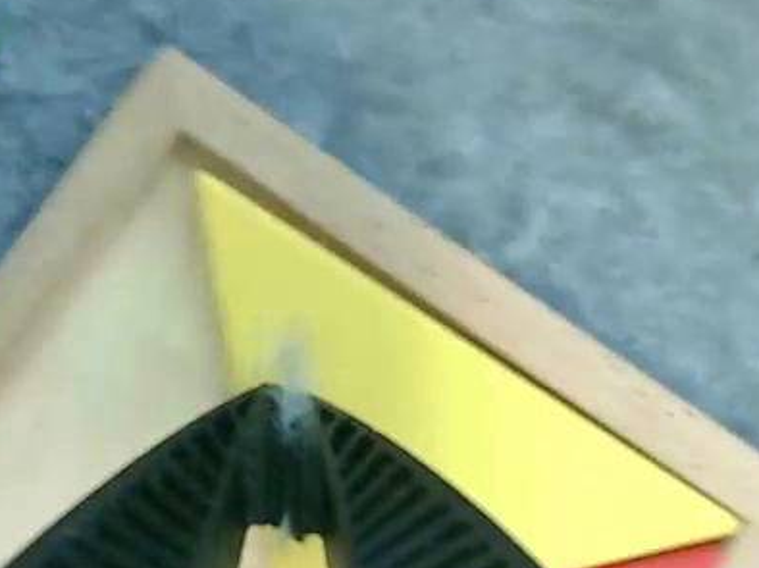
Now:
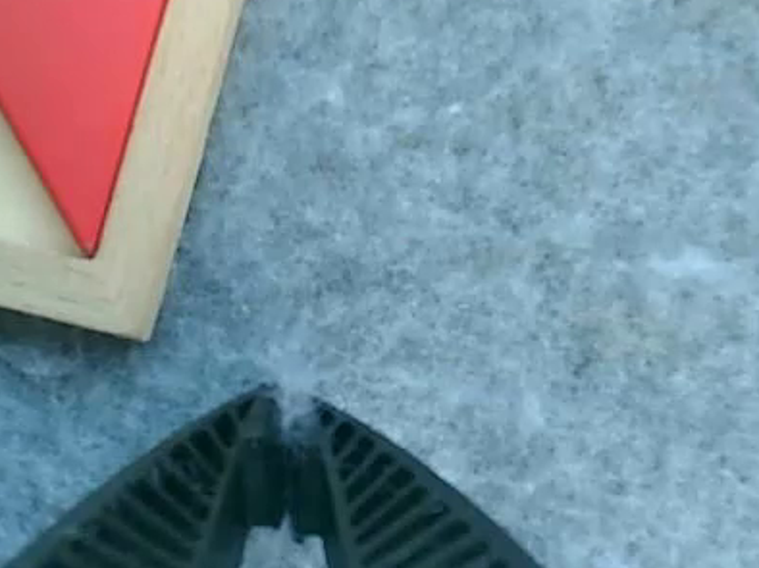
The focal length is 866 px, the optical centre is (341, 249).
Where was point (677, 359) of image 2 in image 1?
out of view
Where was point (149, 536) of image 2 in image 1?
on the gripper
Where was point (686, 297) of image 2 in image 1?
out of view
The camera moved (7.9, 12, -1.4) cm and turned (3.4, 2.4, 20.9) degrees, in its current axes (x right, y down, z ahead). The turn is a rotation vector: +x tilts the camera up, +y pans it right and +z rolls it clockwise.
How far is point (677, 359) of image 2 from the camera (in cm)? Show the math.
Same point in image 1: out of view, so can't triangulate
Depth ≈ 13.8 cm
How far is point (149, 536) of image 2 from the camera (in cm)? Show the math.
Same point in image 1: it moves with the camera, so can't triangulate
Depth ≈ 9.8 cm
